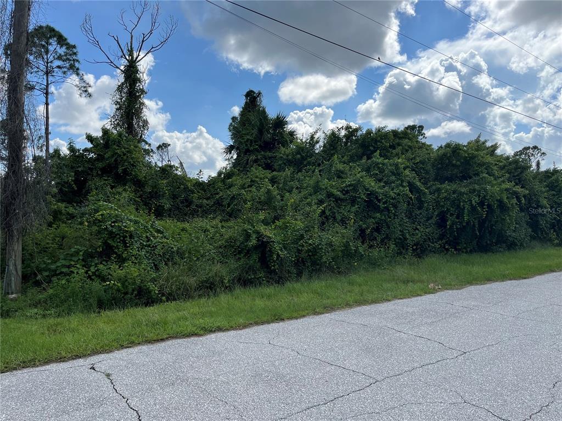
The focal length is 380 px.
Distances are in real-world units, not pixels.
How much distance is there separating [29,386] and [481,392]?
4.33 m

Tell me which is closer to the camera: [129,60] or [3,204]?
[3,204]

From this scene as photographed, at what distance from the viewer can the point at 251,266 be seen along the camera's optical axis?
9.74 metres

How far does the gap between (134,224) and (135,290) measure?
79.5 inches

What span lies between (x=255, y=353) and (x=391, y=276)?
648 centimetres

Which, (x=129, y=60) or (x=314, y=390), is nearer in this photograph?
(x=314, y=390)

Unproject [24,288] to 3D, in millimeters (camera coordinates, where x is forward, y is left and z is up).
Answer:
(8195, 5463, -1669)

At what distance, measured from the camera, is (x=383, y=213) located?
14352 millimetres

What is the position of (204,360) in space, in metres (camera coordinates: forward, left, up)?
(4.39, 0.87, -1.72)

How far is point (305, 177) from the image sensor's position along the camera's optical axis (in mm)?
17141

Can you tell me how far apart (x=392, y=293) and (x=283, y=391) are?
5.26 meters

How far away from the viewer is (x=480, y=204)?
14.9m

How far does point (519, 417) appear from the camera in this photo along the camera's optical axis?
3.18 m

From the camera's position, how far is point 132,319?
236 inches

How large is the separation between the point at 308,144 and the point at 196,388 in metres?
17.4

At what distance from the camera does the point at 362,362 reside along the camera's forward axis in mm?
4363

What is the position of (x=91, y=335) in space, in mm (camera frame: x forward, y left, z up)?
(5160, 2540, -1685)

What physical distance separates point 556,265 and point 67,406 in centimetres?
1515

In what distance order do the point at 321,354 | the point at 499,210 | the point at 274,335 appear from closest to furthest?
the point at 321,354 < the point at 274,335 < the point at 499,210

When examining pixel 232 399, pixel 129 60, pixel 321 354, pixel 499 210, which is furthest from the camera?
pixel 129 60

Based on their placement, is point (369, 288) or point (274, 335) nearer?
point (274, 335)

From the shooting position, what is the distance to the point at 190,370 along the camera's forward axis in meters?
4.11

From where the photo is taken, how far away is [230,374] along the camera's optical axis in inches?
158
